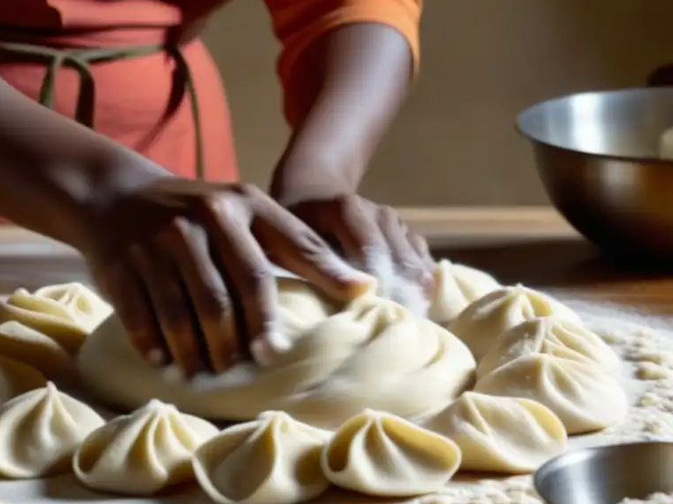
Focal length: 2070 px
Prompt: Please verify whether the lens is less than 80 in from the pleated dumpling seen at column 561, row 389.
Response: yes

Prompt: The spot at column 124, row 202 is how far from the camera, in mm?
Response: approx. 1268 mm

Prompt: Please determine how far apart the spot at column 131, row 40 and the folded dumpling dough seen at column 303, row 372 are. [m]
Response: approx. 0.506 m

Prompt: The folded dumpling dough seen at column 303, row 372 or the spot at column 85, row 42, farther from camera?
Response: the spot at column 85, row 42

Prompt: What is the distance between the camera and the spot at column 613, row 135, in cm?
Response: approx. 169.7 cm

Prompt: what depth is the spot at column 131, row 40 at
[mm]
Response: approx. 1672 mm

